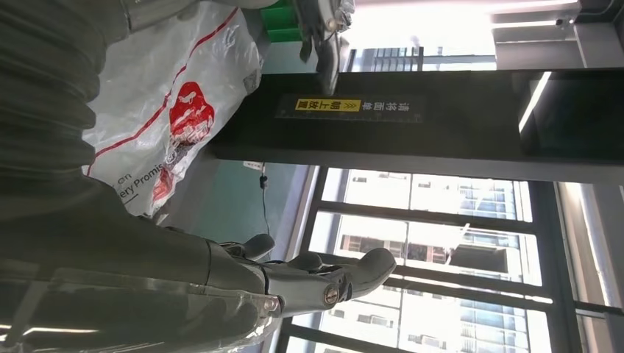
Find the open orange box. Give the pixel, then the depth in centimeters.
I don't see the open orange box anywhere in the frame.
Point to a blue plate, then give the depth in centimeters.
The camera can't see the blue plate from here.
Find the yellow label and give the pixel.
column 327, row 105
